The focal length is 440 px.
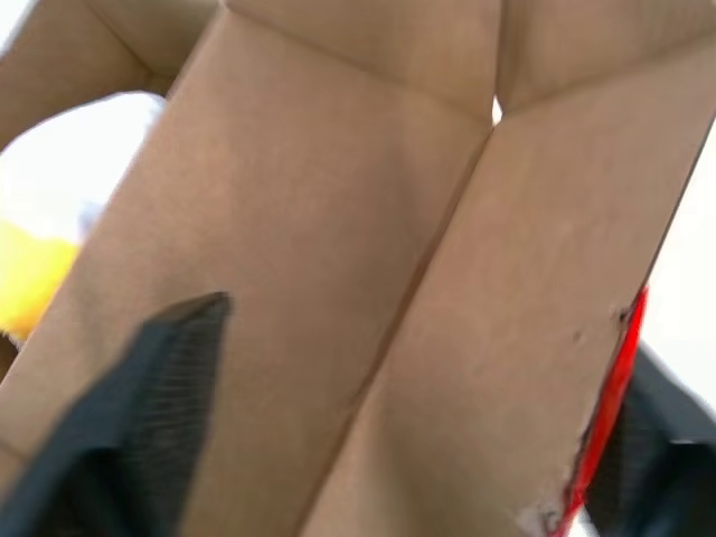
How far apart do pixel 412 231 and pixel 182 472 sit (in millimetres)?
99

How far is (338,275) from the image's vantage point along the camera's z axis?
0.456ft

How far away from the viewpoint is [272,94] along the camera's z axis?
0.141 metres

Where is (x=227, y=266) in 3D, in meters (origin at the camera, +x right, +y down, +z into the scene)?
(-0.037, -0.001, 0.132)

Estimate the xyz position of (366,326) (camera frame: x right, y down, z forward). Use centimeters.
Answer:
(0.5, 1.8, 13.8)

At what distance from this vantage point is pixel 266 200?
137 millimetres

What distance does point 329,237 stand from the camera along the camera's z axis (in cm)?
14.0

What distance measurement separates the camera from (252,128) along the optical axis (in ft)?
0.454

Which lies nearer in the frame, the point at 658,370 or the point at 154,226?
the point at 658,370

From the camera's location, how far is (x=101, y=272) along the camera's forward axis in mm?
125

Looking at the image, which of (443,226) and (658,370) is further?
(443,226)

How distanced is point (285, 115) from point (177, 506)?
113 millimetres

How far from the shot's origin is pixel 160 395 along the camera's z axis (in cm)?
6.7

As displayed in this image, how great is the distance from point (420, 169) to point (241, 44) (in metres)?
0.072

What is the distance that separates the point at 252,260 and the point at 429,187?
2.51 inches

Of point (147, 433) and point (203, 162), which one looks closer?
point (147, 433)

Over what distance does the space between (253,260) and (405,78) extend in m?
0.080

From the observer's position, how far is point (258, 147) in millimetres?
138

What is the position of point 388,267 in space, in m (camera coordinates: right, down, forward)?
(0.013, 0.000, 0.143)

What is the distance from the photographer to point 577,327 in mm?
70

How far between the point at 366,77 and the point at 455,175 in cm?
4.5
